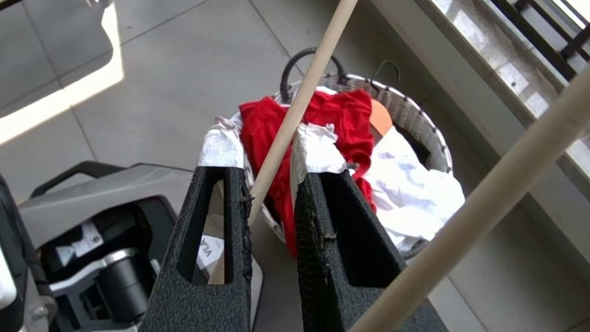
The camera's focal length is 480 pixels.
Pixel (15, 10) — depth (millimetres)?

1430 millimetres

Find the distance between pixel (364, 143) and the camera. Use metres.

0.876 metres

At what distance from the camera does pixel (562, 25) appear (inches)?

39.3 inches

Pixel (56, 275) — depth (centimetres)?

95.3 centimetres

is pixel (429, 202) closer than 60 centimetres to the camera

nope

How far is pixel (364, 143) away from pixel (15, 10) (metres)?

1.242 metres

